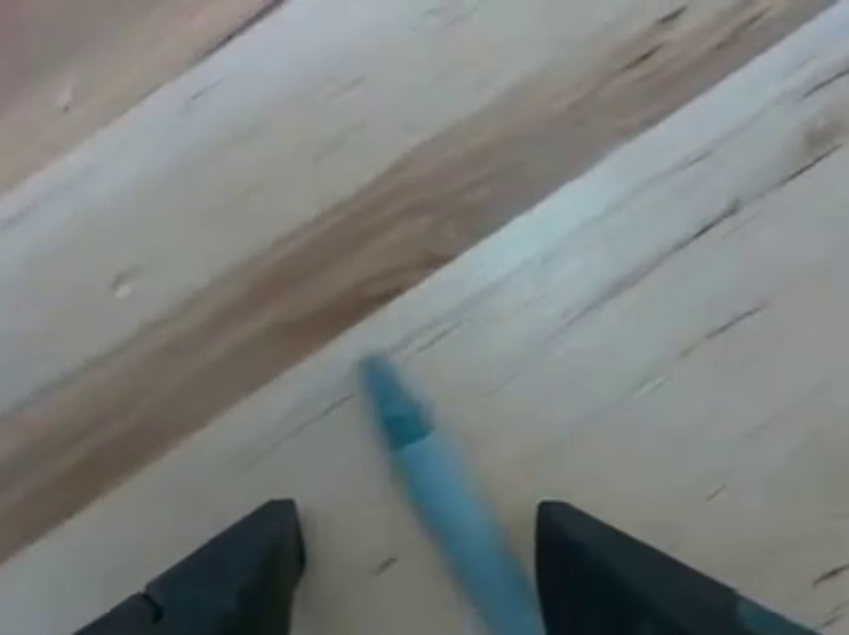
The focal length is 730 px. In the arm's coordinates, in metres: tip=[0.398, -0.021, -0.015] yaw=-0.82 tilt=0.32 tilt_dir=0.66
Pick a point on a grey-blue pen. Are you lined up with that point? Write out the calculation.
Grey-blue pen: at (449, 523)
Where the gripper would land: (426, 539)
Gap right in the image ≈ 0.003 m
Gap up in the image ≈ 0.003 m
Image right, in the arm's axes = (cos(yaw), sin(yaw)) = (cos(-0.82), sin(-0.82)) = (0.682, -0.731)
Image up, in the arm's axes = (-sin(yaw), cos(yaw)) = (0.731, 0.682)
Move = gap right · image right + gap up · image up = 0.003 · (0.682, -0.731) + 0.003 · (0.731, 0.682) = (0.004, 0.000) m
Target = tip + move = (0.398, -0.021) + (0.004, 0.000) = (0.402, -0.021) m
Distance to move = √(0.004² + 0.000²) = 0.004 m
Lined up (within 0.02 m)? 0.004 < 0.02, so yes
